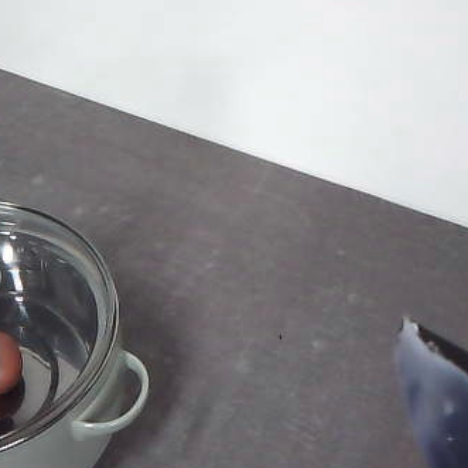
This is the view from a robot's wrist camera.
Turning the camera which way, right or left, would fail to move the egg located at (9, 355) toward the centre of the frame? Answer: right
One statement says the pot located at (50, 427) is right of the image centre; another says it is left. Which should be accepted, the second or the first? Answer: the second
